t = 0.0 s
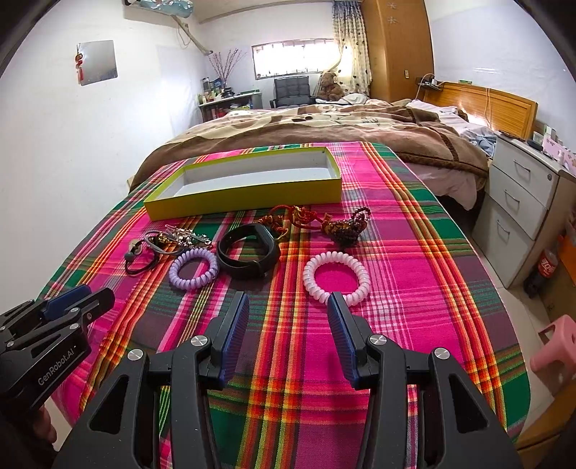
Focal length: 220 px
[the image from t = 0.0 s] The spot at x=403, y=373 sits 0.057 m from the camera.
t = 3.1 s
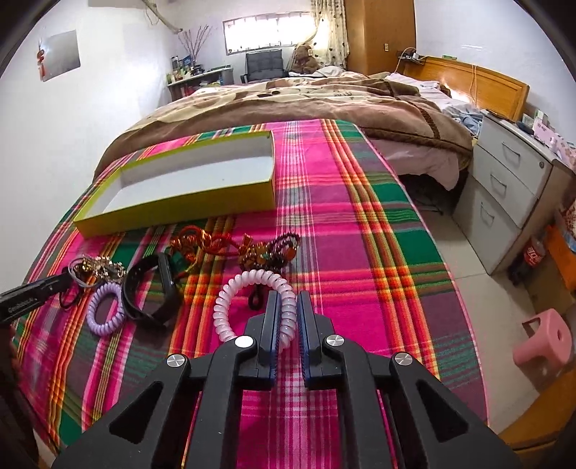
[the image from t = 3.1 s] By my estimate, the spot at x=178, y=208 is 0.197 m from the camera.
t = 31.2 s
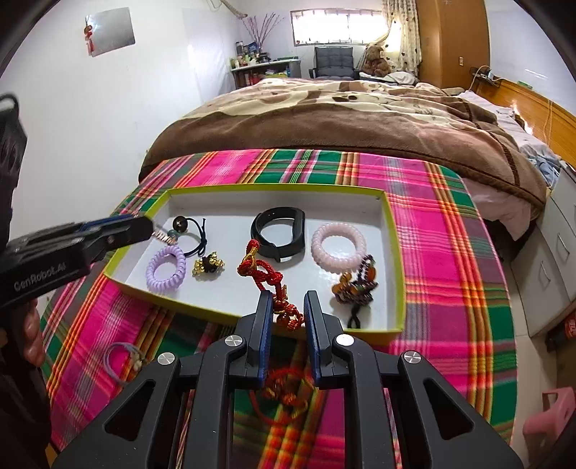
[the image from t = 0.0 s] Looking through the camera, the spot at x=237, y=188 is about 0.256 m away.
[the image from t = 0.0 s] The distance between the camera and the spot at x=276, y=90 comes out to 2.377 m.
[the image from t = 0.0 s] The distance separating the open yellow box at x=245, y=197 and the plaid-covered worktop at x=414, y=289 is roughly 0.209 m.
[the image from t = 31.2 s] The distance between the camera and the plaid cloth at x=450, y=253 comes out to 0.183 m.
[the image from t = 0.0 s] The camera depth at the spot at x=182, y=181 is 0.381 m.
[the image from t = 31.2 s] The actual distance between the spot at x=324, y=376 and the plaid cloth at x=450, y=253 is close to 0.200 m.
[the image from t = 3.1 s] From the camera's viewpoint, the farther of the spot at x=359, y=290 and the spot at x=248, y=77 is the spot at x=248, y=77.
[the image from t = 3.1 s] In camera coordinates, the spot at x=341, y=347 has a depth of 0.070 m.
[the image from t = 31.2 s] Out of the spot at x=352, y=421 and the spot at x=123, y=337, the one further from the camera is the spot at x=123, y=337.
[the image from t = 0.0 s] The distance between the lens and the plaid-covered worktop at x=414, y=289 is 0.154 m.
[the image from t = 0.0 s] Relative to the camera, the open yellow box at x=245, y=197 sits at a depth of 0.263 m.
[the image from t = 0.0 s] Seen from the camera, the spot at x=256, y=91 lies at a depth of 2.458 m.
